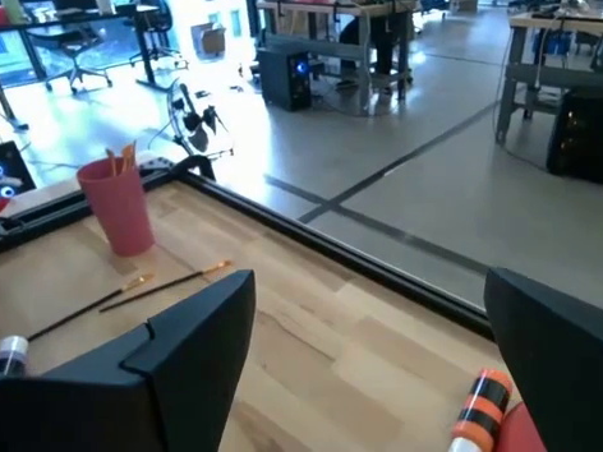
Q1. To slide the pink cup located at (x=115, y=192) away from the centre of the photo, which side of it should I push, left or right?
A1. right

Q2. Putting the orange-striped bottle located at (x=475, y=430) into the spot the pink cup currently occupies means moving it which way in the image, right or left?
A2. left

Q3. Under the convention that brightness falls off with distance from the lens in a depth image, which object shows up more brightly, the pink cup or the orange-striped bottle located at (x=475, y=430)?
A3. the orange-striped bottle

Q4. Towing the orange-striped bottle located at (x=475, y=430) and the pink cup away from the lens together, is the orange-striped bottle located at (x=475, y=430) the trailing one?
A4. yes

